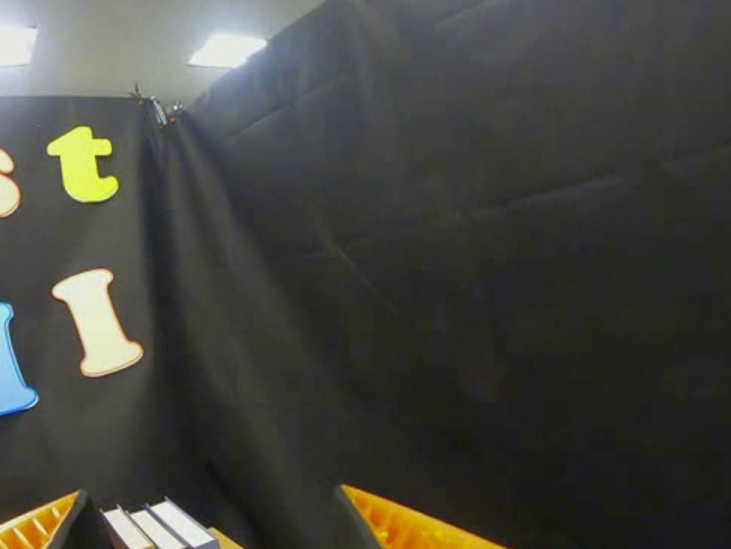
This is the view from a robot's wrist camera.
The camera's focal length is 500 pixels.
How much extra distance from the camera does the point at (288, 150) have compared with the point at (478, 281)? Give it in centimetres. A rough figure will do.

28

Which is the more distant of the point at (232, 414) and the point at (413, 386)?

point at (232, 414)

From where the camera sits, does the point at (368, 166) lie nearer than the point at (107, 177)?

Yes

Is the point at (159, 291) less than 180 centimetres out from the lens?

Yes

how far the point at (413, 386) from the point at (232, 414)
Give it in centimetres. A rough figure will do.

48

